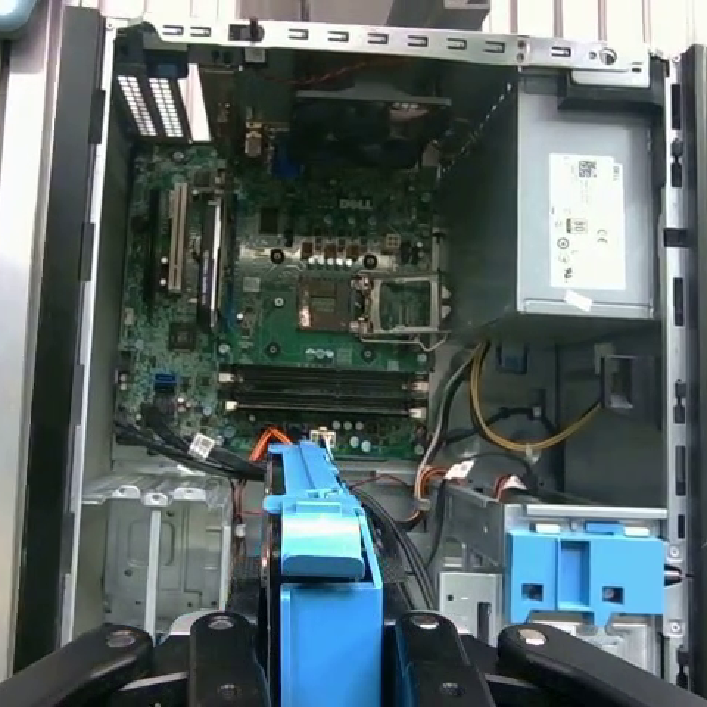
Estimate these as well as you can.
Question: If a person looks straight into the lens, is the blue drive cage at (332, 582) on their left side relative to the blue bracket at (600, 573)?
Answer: no

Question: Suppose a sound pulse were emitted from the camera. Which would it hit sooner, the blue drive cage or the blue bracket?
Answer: the blue drive cage

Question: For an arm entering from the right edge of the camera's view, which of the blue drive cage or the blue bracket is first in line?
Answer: the blue bracket

